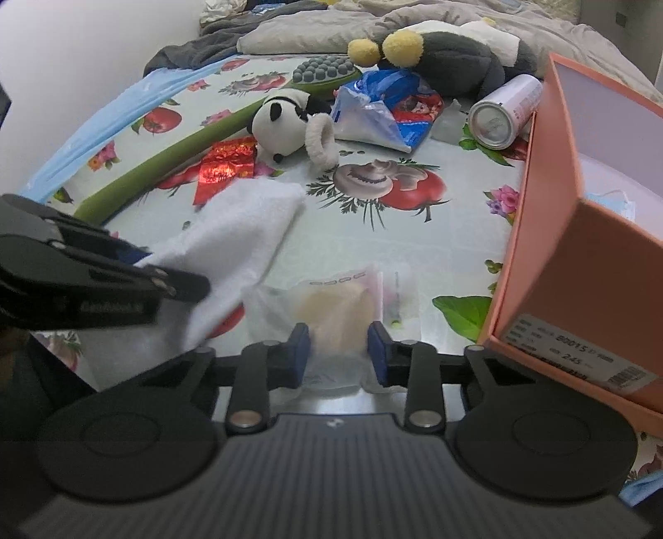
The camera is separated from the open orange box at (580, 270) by 79 mm.
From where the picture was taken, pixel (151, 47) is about 1099 mm away.
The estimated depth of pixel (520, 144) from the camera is 307 mm.
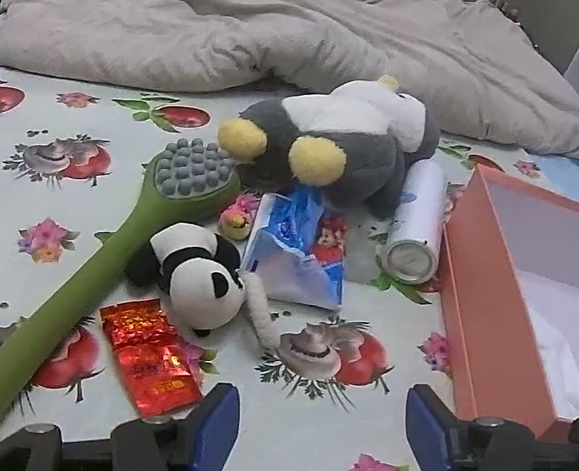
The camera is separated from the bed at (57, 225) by 474 mm.
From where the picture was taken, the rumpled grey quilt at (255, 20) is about 780 mm away.
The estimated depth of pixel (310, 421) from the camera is 390 mm.
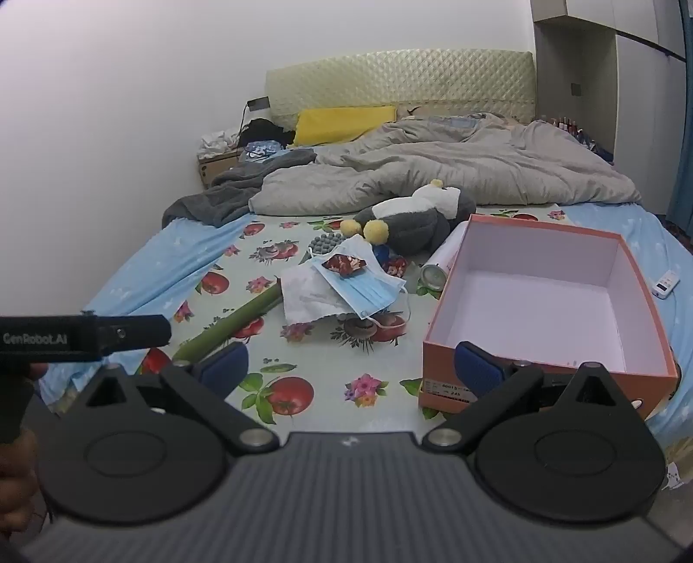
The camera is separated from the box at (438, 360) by 318 mm.
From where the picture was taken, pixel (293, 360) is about 478 mm away.
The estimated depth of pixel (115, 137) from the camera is 1190 mm.
